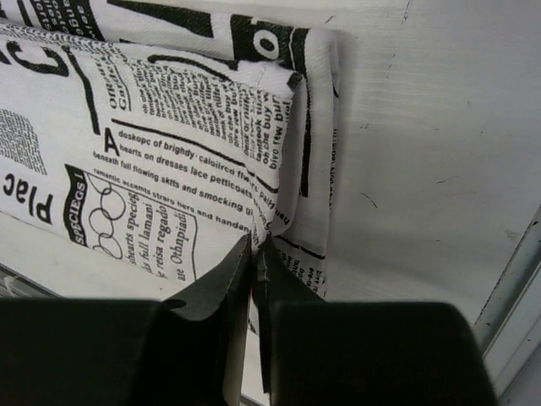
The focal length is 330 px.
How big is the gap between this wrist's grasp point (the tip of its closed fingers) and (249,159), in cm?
4.0

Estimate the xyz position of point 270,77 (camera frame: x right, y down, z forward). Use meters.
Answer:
(0.000, -0.045, 0.113)

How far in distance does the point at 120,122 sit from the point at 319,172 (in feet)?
0.326

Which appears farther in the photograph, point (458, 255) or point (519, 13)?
point (458, 255)

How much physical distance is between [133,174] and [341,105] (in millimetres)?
111

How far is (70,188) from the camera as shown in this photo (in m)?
0.196

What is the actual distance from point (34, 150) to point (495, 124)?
23.4 cm

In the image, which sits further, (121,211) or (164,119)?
(121,211)

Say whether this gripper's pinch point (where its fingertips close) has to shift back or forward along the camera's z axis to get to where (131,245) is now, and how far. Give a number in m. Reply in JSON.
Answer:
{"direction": "forward", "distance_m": 0.043}

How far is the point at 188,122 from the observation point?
141mm

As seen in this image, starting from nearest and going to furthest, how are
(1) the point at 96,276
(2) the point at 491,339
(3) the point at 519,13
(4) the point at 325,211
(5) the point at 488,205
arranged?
(2) the point at 491,339
(3) the point at 519,13
(5) the point at 488,205
(4) the point at 325,211
(1) the point at 96,276

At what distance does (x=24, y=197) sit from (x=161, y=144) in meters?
0.133

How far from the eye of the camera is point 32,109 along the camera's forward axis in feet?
0.601

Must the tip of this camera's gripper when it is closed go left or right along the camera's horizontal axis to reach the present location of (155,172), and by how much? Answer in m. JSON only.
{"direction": "left", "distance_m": 0.051}

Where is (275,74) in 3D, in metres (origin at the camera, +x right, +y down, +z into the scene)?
(0.001, -0.046, 0.113)

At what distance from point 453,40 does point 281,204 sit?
0.081m

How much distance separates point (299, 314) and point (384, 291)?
0.127m

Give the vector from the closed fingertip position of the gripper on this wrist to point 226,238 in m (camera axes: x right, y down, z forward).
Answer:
(-0.015, -0.002, 0.012)

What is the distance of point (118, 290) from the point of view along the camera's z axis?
10.69 inches

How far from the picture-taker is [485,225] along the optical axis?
115 millimetres

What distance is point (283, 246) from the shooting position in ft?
0.509

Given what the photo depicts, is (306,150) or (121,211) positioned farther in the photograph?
(121,211)

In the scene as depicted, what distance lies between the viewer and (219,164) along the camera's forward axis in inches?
5.71

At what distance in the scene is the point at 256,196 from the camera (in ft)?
0.449

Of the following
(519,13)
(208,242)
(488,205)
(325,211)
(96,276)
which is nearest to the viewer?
(519,13)

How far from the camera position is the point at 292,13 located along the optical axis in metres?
0.109

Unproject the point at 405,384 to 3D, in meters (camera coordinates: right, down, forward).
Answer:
(0.012, 0.016, 0.029)
